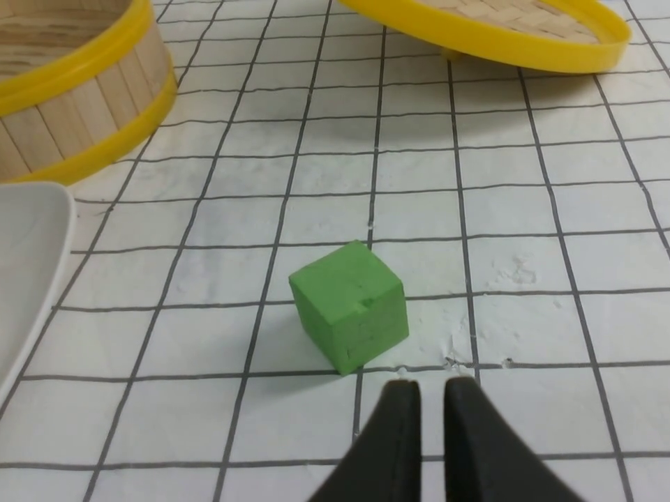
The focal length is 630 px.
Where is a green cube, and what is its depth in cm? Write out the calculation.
Pixel: (345, 286)
Endpoints: (323, 258), (382, 352)
Apparent span = sqrt((382 - 323)^2 + (352 - 258)^2) = 111 px
Actual span: about 4.8 cm
Distance = focal length * actual span / apparent span = 630 * 4.8 / 111 = 27.2 cm
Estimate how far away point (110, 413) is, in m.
0.260
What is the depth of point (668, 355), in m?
0.265
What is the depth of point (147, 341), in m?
0.287
